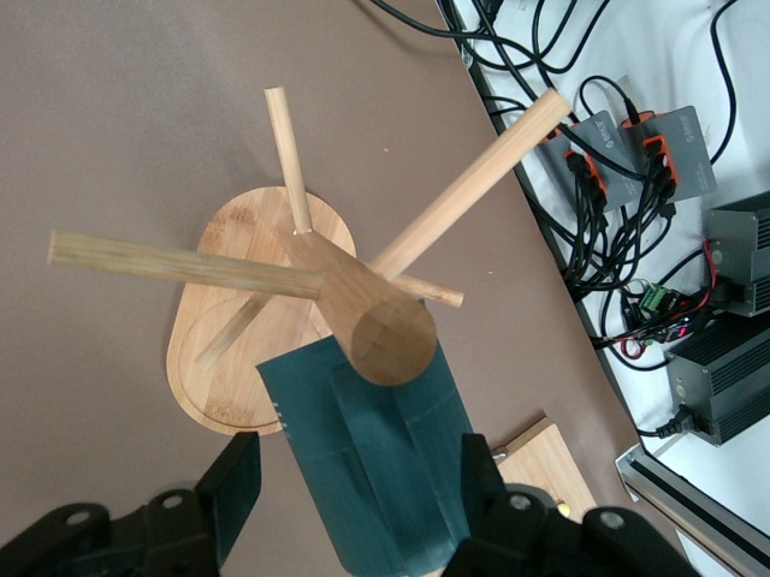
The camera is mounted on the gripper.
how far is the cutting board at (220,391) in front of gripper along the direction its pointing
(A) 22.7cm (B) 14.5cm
A
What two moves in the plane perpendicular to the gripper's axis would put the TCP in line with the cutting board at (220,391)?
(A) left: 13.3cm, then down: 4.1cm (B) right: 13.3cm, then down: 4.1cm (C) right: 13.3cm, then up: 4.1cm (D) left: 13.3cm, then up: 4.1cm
A
